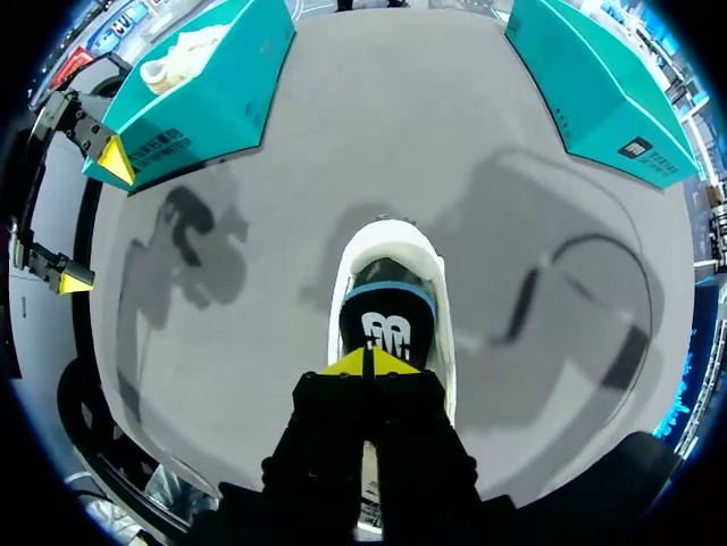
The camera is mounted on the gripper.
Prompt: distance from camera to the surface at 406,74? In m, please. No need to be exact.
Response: ~0.25 m.

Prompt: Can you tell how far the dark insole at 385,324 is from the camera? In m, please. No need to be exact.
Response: ~0.13 m.

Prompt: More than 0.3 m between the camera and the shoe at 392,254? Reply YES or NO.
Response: NO.

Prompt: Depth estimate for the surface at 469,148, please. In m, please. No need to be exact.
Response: ~0.23 m.

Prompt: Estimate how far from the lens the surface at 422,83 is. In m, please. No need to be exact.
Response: ~0.25 m.

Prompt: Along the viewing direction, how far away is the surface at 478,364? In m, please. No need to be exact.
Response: ~0.21 m.

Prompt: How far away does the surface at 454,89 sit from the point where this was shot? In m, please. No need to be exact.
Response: ~0.24 m.

